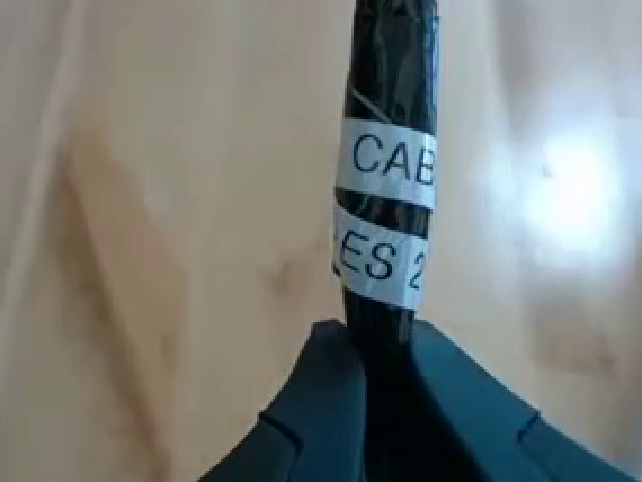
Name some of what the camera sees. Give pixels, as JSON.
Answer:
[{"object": "cables", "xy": [388, 140]}]

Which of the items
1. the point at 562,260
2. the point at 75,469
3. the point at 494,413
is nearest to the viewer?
the point at 494,413

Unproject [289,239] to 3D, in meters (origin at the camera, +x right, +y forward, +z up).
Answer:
(-0.010, 0.237, 0.000)

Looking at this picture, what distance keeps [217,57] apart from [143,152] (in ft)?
0.164

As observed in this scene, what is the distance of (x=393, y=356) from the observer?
0.091m

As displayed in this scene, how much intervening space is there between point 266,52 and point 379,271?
7.46 inches

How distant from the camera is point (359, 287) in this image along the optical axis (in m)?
0.093

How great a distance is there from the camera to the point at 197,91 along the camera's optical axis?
24.3 cm

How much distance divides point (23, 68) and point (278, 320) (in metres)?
0.106

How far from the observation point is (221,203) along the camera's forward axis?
23.0 cm

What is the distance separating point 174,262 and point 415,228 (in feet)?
0.438

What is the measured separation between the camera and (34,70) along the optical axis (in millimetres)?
217

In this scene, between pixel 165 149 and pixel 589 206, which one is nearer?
pixel 165 149

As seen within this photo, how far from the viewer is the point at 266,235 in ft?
0.768

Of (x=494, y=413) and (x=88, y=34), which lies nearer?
(x=494, y=413)

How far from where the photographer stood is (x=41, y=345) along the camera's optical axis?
0.187 m

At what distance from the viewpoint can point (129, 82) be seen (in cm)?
23.2

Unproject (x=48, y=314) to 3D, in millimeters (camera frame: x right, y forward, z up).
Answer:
(-71, 191, -19)
